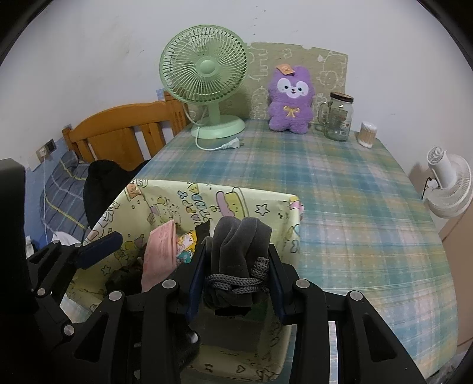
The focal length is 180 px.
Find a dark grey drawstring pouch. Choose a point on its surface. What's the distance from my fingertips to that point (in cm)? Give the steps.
Where the fingertips would meet: at (236, 253), depth: about 12.9 cm
Dark grey drawstring pouch: at (235, 283), depth: about 8.5 cm
Ahead = object depth - fingertip depth = 8.5 - 12.9 = -4.4 cm
Right of the fingertips: about -0.1 cm
Down from the fingertips: about 0.4 cm
Straight-line distance = sqrt(ahead^2 + right^2 + down^2) = sqrt((-4.4)^2 + (-0.1)^2 + 0.4^2) = 4.4 cm
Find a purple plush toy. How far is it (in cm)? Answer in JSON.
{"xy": [291, 92], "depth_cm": 42.0}
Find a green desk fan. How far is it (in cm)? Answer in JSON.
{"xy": [202, 64], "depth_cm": 30.7}
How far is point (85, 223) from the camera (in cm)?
58.5
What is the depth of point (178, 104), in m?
0.55
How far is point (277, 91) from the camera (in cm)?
43.7
